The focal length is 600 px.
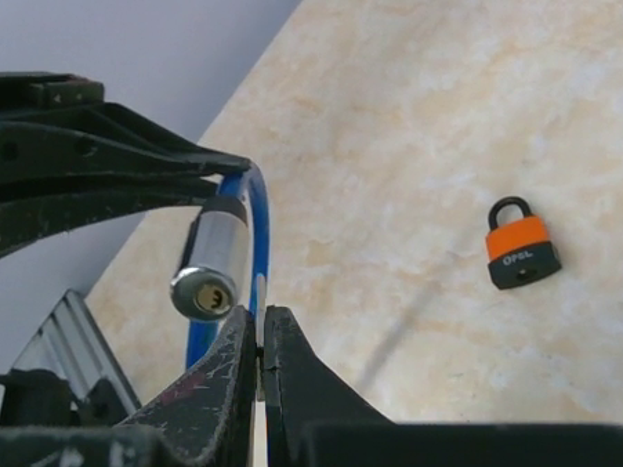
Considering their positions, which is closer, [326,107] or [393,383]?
[393,383]

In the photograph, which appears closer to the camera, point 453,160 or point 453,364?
point 453,364

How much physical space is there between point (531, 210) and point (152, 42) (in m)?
0.55

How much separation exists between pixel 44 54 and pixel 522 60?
0.54m

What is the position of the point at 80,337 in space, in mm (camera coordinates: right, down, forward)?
(-301, 136, 762)

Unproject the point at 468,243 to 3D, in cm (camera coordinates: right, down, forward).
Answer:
(12.3, 0.8, 47.6)

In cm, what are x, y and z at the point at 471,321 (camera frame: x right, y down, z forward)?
(11.7, 6.4, 44.3)

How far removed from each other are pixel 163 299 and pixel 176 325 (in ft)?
0.16

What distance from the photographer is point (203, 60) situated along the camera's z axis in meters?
0.82

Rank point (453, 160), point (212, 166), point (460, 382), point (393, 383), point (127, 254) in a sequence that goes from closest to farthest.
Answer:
point (212, 166) → point (460, 382) → point (393, 383) → point (453, 160) → point (127, 254)

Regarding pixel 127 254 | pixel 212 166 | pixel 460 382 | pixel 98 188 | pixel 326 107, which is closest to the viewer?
pixel 98 188

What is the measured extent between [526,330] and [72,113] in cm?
32.0

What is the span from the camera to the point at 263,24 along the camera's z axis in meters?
0.85

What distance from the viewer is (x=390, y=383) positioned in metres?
0.46

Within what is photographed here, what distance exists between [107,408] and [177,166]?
478mm

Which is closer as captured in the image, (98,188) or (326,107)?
(98,188)

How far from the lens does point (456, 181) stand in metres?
0.51

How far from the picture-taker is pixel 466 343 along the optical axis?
1.434 feet

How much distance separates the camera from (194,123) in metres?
0.85

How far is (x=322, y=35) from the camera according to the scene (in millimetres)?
747

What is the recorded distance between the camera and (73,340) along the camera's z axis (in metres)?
0.77

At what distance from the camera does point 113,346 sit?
71.4 cm

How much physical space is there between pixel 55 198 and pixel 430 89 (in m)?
0.43
